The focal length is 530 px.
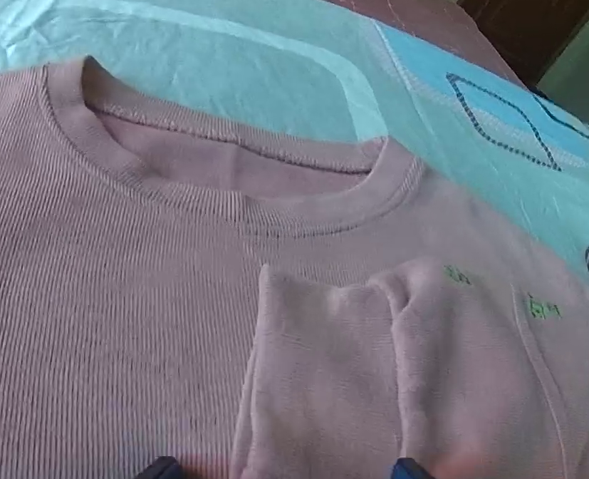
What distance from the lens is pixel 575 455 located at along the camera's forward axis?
0.619 ft

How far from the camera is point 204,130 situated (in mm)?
253

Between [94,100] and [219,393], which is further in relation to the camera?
[94,100]

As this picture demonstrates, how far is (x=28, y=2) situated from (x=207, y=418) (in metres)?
0.295

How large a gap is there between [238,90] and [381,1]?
126.2 centimetres

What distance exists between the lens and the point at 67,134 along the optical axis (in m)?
0.212

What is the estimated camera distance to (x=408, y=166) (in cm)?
29.0

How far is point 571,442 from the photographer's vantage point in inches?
7.56

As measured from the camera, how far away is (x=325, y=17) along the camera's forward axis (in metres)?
0.435

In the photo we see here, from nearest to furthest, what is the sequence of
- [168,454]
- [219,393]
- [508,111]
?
[168,454] < [219,393] < [508,111]

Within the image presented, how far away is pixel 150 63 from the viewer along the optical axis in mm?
287

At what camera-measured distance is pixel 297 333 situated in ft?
0.583

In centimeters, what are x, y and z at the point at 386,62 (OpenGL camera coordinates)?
(7.4, 14.8, -41.6)

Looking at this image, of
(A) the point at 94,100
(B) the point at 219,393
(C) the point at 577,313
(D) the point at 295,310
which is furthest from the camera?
(C) the point at 577,313

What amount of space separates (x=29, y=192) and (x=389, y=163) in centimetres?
18.5

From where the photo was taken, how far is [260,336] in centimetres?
17.5

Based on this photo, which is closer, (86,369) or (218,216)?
(86,369)

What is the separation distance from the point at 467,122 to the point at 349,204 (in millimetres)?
205

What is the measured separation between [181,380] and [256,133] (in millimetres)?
149

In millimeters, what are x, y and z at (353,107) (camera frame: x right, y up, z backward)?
(38, 87, -338)

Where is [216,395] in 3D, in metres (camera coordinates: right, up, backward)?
(-0.025, -0.048, -0.158)

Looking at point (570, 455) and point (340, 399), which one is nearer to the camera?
point (340, 399)

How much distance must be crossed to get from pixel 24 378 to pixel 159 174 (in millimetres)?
111
